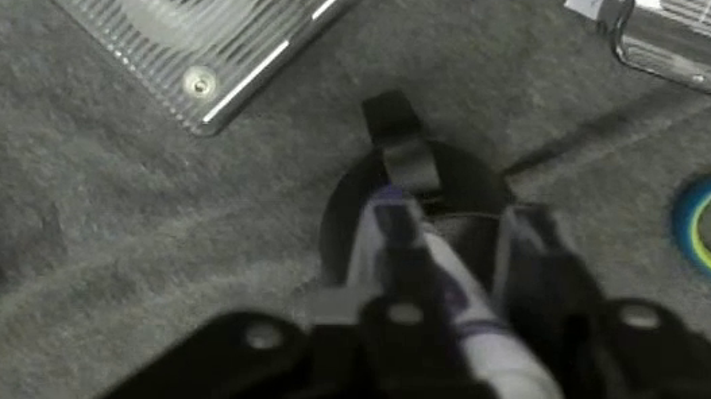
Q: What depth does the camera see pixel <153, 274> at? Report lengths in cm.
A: The camera is separated from pixel <153, 274> by 42.5 centimeters.
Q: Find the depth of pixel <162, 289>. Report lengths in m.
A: Along the camera's viewing axis, pixel <162, 289> is 0.428 meters out.
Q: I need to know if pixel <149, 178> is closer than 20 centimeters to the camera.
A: No.
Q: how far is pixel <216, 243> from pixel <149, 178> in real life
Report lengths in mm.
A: Going straight from pixel <149, 178> to pixel <216, 243> covers 41 millimeters.
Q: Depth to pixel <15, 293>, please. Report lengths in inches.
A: The range from the camera to pixel <15, 293> is 16.5 inches.
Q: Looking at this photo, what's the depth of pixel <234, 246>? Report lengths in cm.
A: The depth of pixel <234, 246> is 42.4 centimeters.
